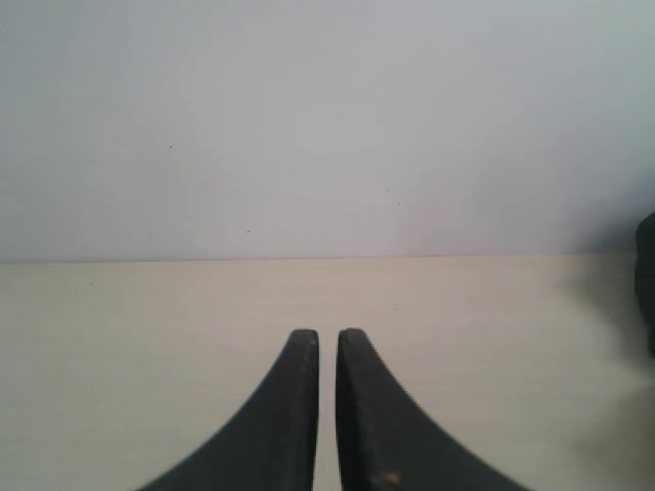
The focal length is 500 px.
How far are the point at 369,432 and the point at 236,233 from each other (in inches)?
25.00

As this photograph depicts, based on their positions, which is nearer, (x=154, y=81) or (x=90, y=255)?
(x=154, y=81)

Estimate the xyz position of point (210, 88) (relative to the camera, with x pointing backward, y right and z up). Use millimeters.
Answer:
(-613, -140, 168)

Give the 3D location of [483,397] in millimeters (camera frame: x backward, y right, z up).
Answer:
(-445, 138, -150)

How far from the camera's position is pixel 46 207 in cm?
67.5

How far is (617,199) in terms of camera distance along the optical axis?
0.69 meters

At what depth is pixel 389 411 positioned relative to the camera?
0.266ft

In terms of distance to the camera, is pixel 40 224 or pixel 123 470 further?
pixel 40 224

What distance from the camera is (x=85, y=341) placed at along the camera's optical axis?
0.54 m

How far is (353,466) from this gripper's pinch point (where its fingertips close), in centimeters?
3.5

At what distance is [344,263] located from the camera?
2.303ft

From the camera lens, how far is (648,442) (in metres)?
0.39

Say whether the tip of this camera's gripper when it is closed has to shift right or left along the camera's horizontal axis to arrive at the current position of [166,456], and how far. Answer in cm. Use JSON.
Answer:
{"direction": "left", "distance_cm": 12.4}

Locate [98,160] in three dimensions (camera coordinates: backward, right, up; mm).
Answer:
(-648, -289, 85)

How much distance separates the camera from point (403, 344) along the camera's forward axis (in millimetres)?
521

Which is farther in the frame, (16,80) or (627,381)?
(16,80)

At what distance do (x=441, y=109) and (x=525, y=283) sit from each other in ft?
0.79

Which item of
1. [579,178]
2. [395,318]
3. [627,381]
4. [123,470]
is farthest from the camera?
[579,178]

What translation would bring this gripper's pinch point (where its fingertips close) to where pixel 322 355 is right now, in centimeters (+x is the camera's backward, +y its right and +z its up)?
(-38.7, -0.4, -9.6)

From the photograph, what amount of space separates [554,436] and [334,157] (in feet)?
1.30

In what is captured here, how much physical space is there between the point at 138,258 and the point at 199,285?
4.76 inches

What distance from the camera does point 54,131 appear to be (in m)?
0.63

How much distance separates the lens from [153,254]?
0.71 meters

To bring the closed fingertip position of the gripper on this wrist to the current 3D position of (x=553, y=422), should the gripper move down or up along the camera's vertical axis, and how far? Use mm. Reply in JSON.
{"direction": "down", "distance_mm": 126}

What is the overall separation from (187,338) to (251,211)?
20.5cm

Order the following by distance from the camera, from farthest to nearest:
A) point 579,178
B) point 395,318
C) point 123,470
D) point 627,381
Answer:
point 579,178 → point 395,318 → point 627,381 → point 123,470

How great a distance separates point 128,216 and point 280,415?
0.66m
